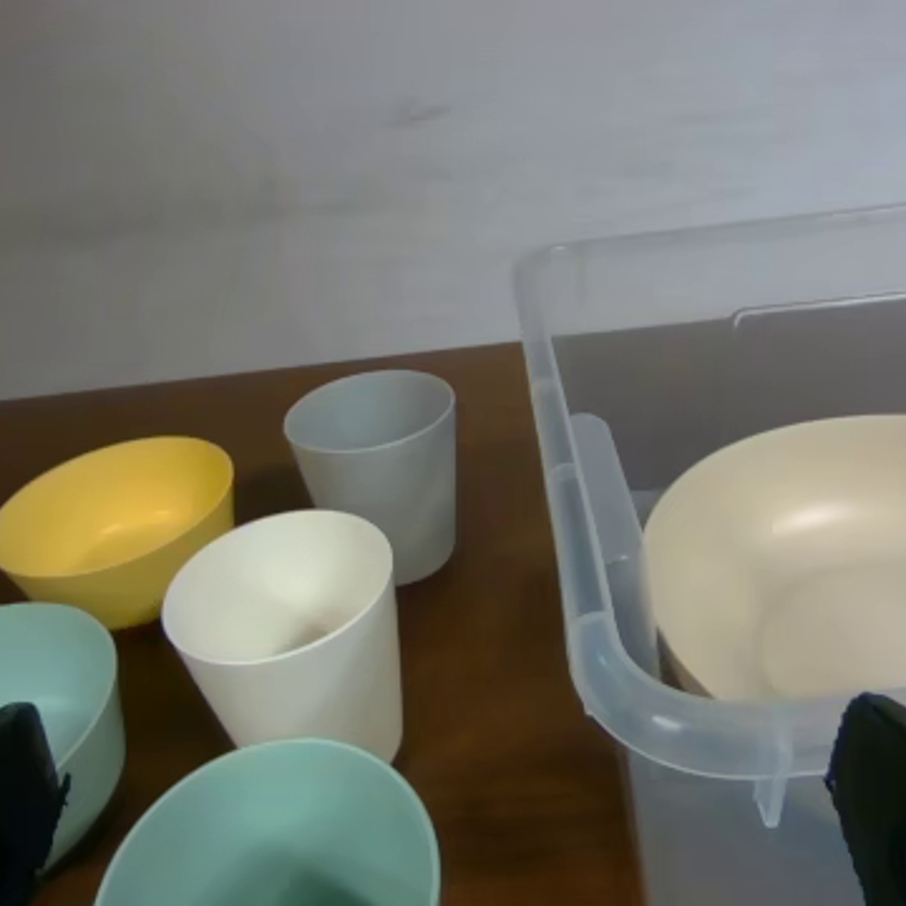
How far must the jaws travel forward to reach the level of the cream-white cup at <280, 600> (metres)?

0.182 metres

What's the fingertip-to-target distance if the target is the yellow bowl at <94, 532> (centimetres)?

40.0 centimetres

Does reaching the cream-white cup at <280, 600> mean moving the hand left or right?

left

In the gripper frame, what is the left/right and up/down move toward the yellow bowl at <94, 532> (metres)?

left 0.196 metres / down 0.161 metres

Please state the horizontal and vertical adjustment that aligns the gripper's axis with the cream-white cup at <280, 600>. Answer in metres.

left 0.065 metres / down 0.113 metres

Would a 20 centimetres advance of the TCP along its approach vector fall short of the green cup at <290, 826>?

nope

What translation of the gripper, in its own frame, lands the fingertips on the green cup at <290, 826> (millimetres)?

left 42 millimetres / down 110 millimetres / forward 78 millimetres

